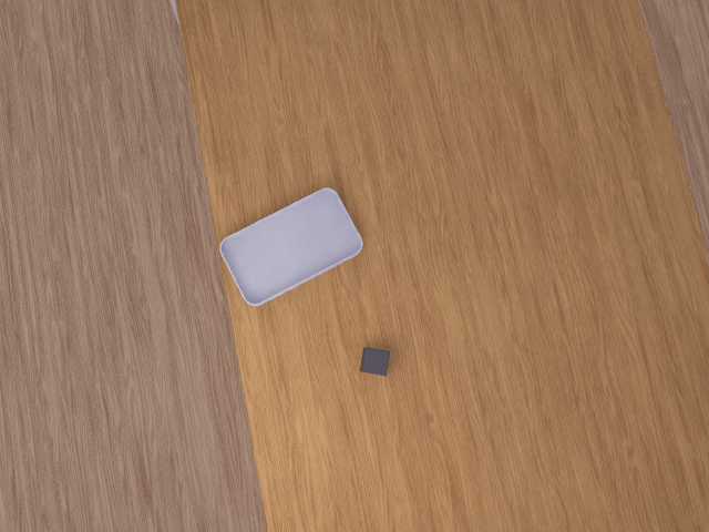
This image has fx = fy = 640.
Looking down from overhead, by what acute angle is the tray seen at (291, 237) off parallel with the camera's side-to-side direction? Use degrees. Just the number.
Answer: 28
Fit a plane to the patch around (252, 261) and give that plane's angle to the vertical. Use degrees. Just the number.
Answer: 90
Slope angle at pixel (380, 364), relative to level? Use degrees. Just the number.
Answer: 0
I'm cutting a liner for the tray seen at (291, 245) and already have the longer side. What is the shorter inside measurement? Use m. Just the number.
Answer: 0.117
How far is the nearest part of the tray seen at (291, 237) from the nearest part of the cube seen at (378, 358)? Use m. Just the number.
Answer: 0.137
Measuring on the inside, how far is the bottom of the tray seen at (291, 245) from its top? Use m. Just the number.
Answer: 0.020
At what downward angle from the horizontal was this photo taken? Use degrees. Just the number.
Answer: 81
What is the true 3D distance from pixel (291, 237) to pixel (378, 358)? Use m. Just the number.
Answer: 0.241
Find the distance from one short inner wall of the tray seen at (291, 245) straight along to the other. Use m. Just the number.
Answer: 0.209
